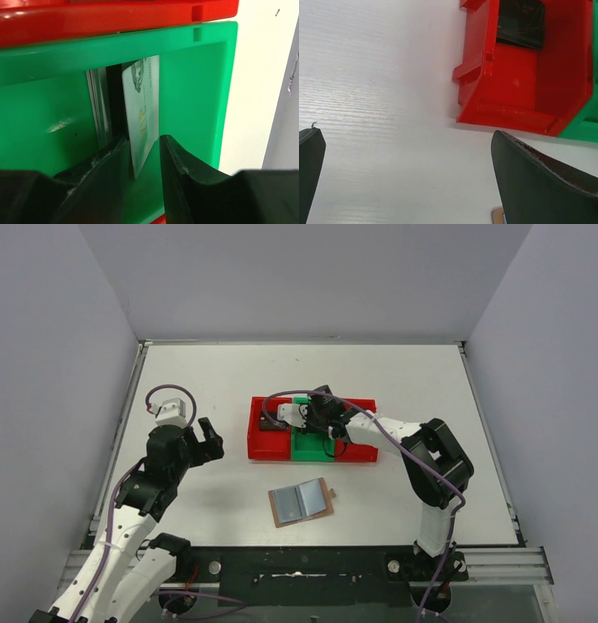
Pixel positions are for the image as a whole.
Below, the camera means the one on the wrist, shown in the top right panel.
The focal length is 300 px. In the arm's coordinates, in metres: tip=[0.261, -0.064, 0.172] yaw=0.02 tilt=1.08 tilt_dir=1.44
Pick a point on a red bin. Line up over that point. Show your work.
Red bin: pixel (534, 90)
Spot straight below the gripper: (368, 145)
Gap right in the picture ≈ 0.198 m
Gap up in the picture ≈ 0.068 m
Picture right, in the arm's axes = (cos(yaw), sin(yaw)) = (cos(0.02), sin(0.02)) = (1.000, 0.020)
Picture up, in the arm's axes = (-sin(yaw), cos(yaw)) = (-0.020, 1.000)
Move = gap right × picture right + gap up × picture up = 0.198 × (1.000, 0.020) + 0.068 × (-0.020, 1.000) = (0.197, 0.072) m
Goal = tip + move = (0.261, -0.064) + (0.197, 0.072) = (0.458, 0.008) m
Length of the move = √(0.197² + 0.072²) = 0.210 m
Lined up to begin with (within 0.02 m)? 0.210 ≥ 0.02, so no
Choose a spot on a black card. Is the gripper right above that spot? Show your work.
Black card: pixel (521, 19)
Spot straight below the gripper: (368, 145)
Gap right in the picture ≈ 0.173 m
Gap up in the picture ≈ 0.150 m
Picture right, in the arm's axes = (cos(yaw), sin(yaw)) = (cos(0.02), sin(0.02)) = (1.000, 0.020)
Picture up, in the arm's axes = (-sin(yaw), cos(yaw)) = (-0.020, 1.000)
Move = gap right × picture right + gap up × picture up = 0.173 × (1.000, 0.020) + 0.150 × (-0.020, 1.000) = (0.170, 0.153) m
Goal = tip + move = (0.261, -0.064) + (0.170, 0.153) = (0.431, 0.089) m
Length of the move = √(0.170² + 0.153²) = 0.229 m
Lined up (within 0.02 m)? 0.229 ≥ 0.02, so no
